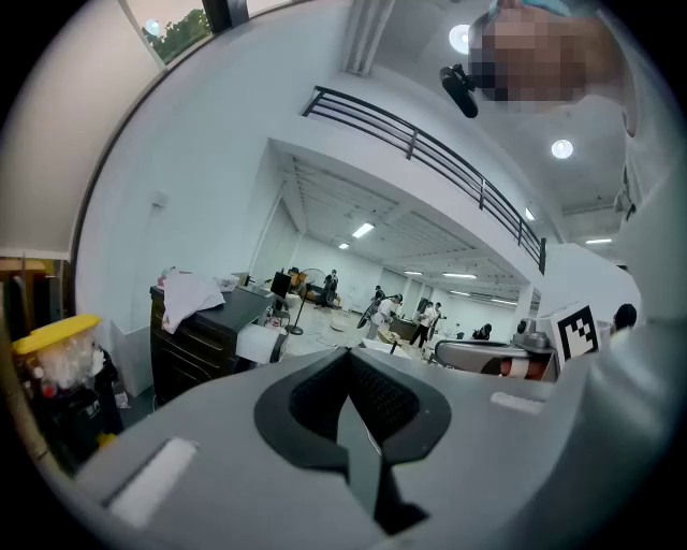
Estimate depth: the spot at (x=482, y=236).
196.3 cm

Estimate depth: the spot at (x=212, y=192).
106.8 cm

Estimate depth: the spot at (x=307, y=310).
499.6 cm

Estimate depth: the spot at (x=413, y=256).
486.5 cm

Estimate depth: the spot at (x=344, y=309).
602.3 cm

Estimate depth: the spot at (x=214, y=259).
145.5 cm

